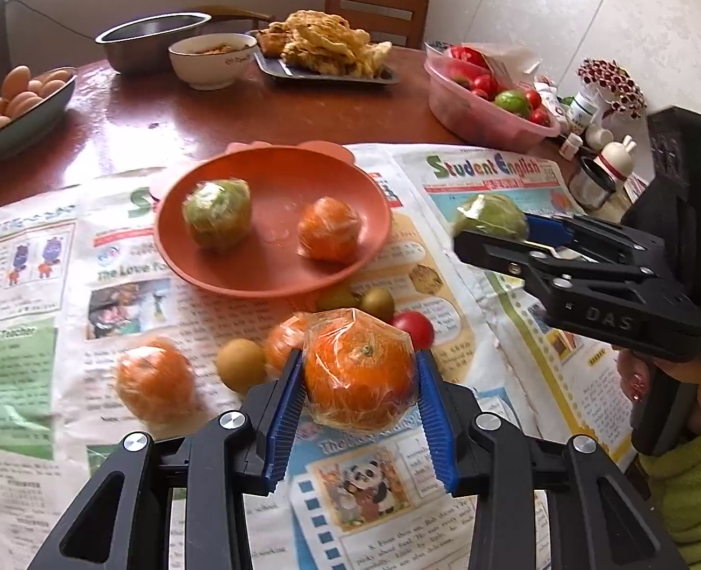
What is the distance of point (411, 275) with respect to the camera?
0.231 metres

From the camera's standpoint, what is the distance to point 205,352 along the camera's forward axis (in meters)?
0.168

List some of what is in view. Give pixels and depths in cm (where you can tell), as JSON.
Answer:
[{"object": "orange plate", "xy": [273, 270], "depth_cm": 20.5}, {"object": "wrapped orange", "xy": [330, 230], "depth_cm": 19.1}, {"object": "white bowl", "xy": [211, 60], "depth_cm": 28.9}, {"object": "wrapped green fruit", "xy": [217, 213], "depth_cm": 17.5}, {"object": "steel bowl", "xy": [152, 41], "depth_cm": 29.4}, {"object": "red tomato", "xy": [416, 326]}]

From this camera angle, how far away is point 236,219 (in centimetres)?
18.2

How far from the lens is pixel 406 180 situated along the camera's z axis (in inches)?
11.47

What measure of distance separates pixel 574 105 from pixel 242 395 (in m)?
0.694

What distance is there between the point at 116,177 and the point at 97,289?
0.349 ft

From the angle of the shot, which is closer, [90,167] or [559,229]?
[559,229]

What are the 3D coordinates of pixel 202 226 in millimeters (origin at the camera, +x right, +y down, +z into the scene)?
(-85, -33, 174)

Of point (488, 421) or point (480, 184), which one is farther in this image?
point (480, 184)

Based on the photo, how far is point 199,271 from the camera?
0.185 m

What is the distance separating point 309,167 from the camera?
250 mm

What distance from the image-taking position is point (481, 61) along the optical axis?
0.424m

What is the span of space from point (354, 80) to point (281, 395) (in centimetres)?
43.1

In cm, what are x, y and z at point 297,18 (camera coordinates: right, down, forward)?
(-8.2, -39.1, 36.8)

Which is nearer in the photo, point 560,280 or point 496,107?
point 560,280

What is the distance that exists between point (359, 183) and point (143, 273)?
0.166m

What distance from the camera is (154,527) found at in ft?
0.160
